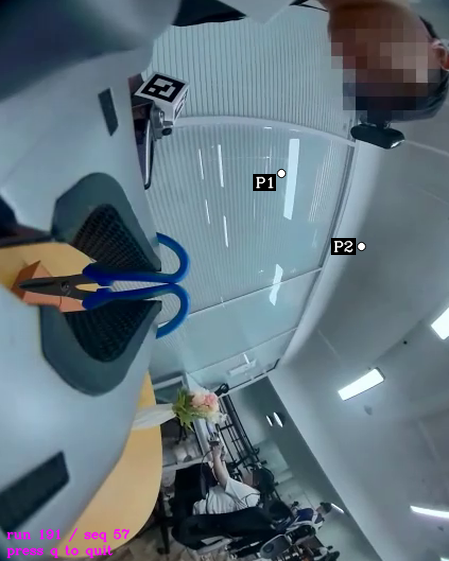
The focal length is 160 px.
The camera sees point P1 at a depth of 29.9 inches.
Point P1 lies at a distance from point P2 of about 60.0 inches.
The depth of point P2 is 59.3 inches.
